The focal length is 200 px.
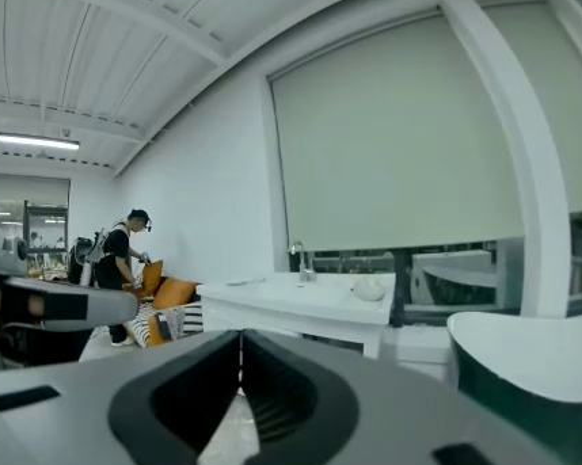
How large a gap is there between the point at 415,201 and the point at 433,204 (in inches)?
4.10

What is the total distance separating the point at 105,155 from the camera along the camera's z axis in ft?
8.502

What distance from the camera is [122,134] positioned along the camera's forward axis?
6.648 feet

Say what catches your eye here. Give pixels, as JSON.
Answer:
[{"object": "dark green tub", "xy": [569, 377]}]

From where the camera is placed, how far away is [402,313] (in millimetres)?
1287

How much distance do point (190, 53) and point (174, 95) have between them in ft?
2.147

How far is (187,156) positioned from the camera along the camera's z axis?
195.0cm

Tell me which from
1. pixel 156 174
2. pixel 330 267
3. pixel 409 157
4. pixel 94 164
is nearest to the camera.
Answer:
pixel 409 157

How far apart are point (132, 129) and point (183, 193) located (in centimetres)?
149.5

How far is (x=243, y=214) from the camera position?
157.3 cm

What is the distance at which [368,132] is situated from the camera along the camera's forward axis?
1287 mm

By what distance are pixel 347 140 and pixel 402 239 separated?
0.733 meters

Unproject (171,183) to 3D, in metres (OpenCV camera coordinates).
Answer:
(-1.399, -0.587, 2.107)

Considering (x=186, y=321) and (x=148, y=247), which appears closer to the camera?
(x=186, y=321)

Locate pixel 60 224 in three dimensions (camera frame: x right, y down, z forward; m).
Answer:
(-4.121, -0.111, 2.261)

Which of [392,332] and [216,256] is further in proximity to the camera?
[216,256]

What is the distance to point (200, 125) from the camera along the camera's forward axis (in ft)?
6.096

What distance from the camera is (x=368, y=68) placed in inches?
48.80
